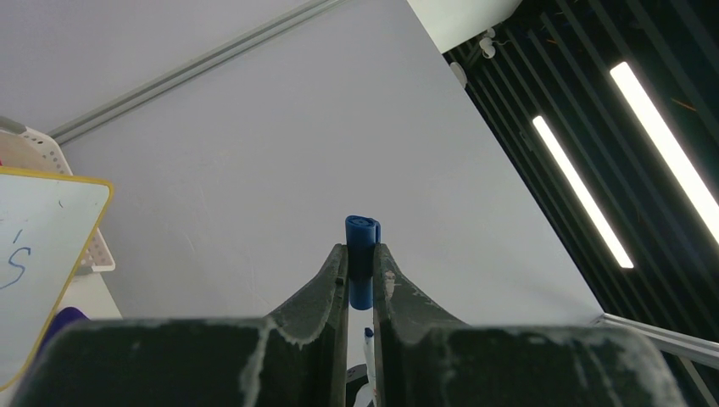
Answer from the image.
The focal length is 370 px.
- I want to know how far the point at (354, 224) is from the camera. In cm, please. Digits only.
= 13.9
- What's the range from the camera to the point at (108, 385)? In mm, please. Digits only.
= 30
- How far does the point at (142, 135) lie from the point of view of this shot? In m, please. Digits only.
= 0.856
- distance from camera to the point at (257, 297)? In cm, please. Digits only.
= 83.1
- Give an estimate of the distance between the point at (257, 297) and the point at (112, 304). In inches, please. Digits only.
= 11.1
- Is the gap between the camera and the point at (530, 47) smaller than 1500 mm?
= no
